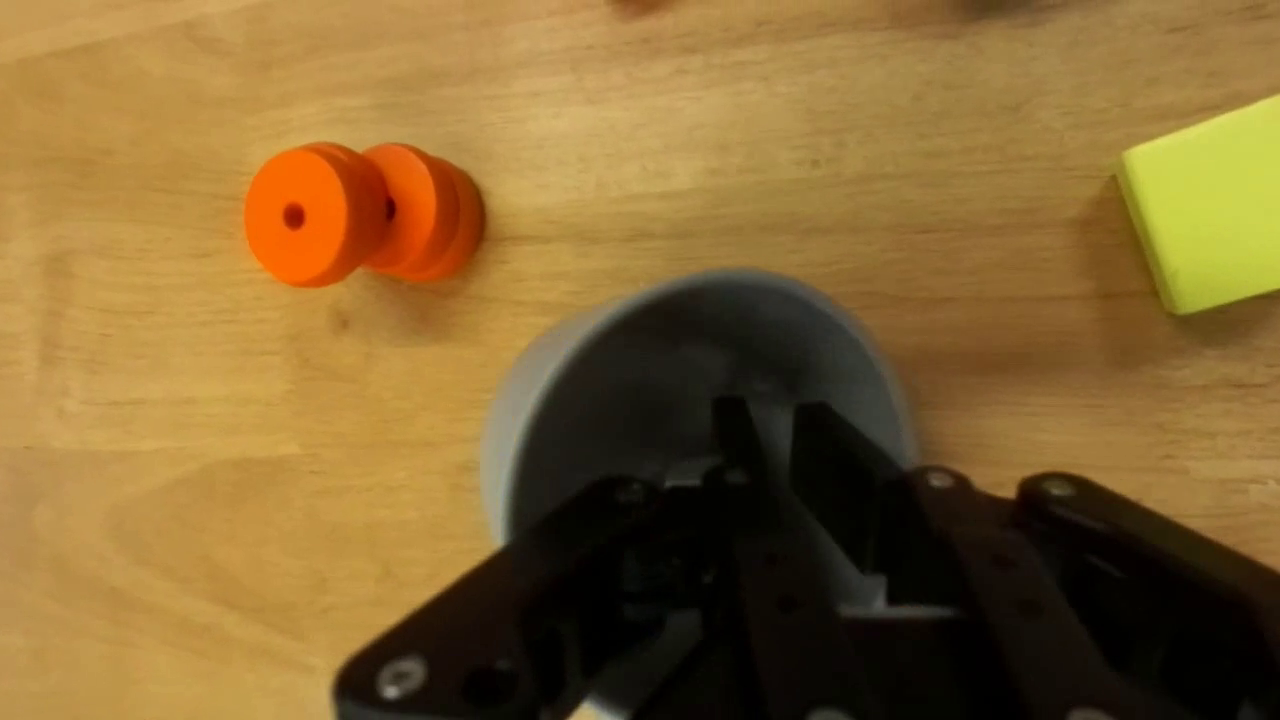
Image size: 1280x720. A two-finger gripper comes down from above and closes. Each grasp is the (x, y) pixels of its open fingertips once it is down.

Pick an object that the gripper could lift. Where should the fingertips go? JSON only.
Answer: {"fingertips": [[370, 119], [415, 319]]}

